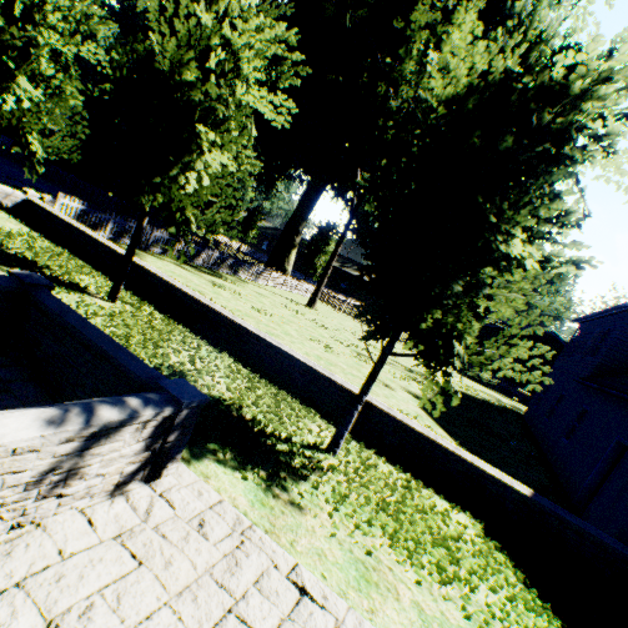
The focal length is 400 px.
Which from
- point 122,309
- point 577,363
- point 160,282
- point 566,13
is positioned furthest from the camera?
point 577,363

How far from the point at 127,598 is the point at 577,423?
55.6 ft

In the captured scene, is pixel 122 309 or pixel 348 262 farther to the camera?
pixel 348 262

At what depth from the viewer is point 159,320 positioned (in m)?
9.83

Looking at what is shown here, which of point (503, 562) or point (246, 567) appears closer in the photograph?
point (246, 567)

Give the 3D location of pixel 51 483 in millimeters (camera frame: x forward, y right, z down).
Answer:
(3043, -2154, 1396)

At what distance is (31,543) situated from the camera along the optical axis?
114 inches

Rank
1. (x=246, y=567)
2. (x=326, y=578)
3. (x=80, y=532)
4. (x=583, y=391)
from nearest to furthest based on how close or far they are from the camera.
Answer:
(x=80, y=532) → (x=246, y=567) → (x=326, y=578) → (x=583, y=391)

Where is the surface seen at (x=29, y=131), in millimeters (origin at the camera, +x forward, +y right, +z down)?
(12447, -9056, -5744)

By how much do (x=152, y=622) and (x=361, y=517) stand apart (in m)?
3.33

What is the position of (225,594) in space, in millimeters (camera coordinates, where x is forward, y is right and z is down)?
(3303, -782, 2472)

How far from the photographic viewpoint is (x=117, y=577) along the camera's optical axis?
2.97 metres

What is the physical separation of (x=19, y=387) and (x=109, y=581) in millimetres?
2970

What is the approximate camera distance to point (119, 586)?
291 centimetres

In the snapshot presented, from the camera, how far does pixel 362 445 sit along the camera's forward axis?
812cm

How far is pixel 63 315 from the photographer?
495 cm

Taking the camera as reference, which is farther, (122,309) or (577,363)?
(577,363)

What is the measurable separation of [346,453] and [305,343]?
345 inches

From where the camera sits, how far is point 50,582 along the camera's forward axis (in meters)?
2.69

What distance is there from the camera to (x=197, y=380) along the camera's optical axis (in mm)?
7347

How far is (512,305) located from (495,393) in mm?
28867

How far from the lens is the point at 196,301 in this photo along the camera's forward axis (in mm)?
10889

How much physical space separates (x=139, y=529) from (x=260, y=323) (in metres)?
12.3
